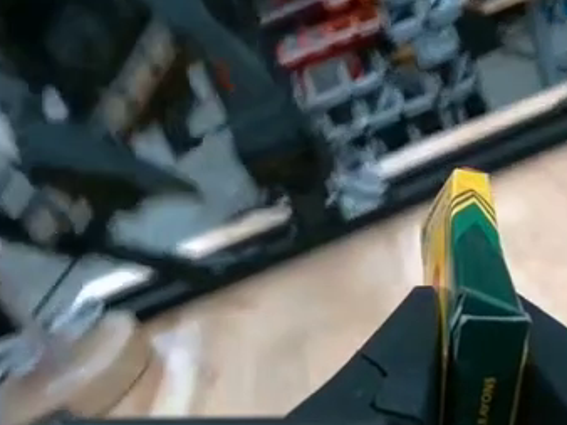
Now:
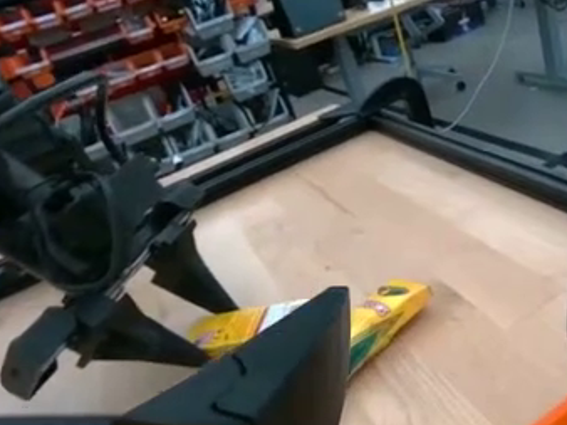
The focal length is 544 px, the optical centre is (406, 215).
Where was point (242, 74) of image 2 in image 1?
[432, 39]
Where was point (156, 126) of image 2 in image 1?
[349, 91]
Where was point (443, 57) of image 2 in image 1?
out of view
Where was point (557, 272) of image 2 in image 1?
out of view
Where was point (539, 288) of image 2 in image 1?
out of view
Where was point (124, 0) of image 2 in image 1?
out of view
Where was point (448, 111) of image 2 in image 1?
out of view
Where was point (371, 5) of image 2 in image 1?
out of view
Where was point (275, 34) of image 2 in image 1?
out of view
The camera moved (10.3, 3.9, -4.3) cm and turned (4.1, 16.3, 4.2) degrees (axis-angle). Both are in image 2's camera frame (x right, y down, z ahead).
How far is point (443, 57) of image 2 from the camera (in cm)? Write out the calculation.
Same point in image 1: out of view, so can't triangulate
Estimated depth ~ 414.5 cm
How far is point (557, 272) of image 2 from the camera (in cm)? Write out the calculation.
Same point in image 1: out of view, so can't triangulate
Estimated depth ~ 35.6 cm
